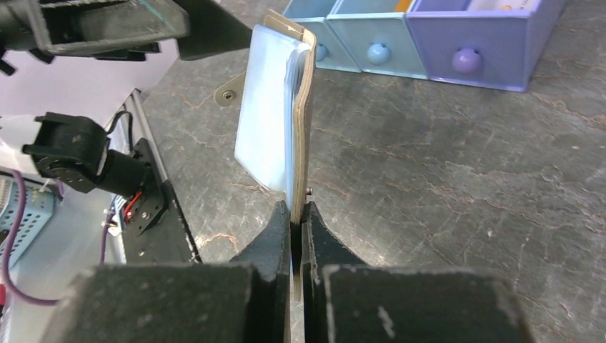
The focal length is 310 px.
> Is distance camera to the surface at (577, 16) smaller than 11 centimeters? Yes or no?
no
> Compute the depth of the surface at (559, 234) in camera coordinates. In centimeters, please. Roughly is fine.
18 centimeters
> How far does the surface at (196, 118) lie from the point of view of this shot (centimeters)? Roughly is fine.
49 centimeters
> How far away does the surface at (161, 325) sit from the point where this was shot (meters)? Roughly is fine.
0.03 meters
